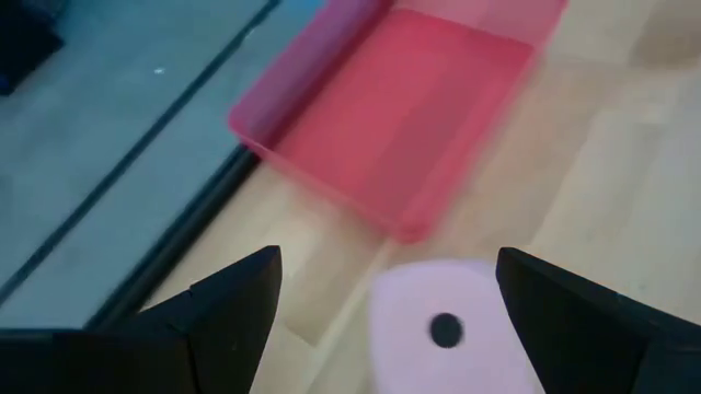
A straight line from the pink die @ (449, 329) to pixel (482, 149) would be 17.9 centimeters long.
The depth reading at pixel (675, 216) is 24.9 centimeters.
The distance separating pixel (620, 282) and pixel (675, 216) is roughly 6.6 centimeters.
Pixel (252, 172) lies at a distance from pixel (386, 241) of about 14.6 centimeters.
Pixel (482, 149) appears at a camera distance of 30.0 centimeters.
